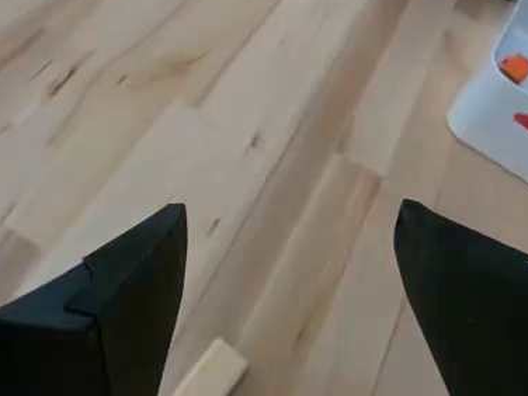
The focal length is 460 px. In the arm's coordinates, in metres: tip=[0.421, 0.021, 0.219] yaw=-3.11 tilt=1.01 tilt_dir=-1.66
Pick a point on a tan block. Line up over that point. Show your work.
Tan block: pixel (212, 372)
Going straight down, the gripper lands at: (201, 384)
Error right in the image ≈ 0.006 m
Error up in the image ≈ 0.007 m
Image right, in the arm's axes = (cos(yaw), sin(yaw)) = (cos(-3.11), sin(-3.11)) = (-1.000, -0.032)
Image up, in the arm's axes = (-sin(yaw), cos(yaw)) = (0.032, -1.000)
Move = error right × image right + error up × image up = 0.006 × (-1.000, -0.032) + 0.007 × (0.032, -1.000) = (-0.006, -0.007) m
Goal = tip + move = (0.421, 0.021) + (-0.006, -0.007) = (0.415, 0.014) m
Distance to move = √((-0.006)² + (-0.007)²) = 0.009 m
Lined up before moving (within 0.02 m)? 0.009 < 0.02, so yes
